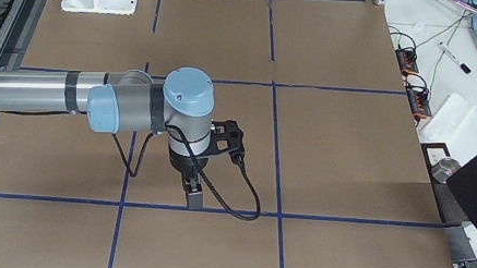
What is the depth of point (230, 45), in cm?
133.6
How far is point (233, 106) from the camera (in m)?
1.193
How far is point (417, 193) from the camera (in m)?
1.038
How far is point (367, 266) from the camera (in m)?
0.938
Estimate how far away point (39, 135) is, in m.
1.137
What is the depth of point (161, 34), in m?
1.358
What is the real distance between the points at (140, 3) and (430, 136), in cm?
104.6
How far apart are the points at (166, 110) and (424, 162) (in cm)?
84.3
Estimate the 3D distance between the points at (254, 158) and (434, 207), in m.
0.467
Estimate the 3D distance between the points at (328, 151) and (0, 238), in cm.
86.8
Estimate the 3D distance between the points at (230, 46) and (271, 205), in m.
0.544
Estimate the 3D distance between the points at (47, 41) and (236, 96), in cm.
65.3
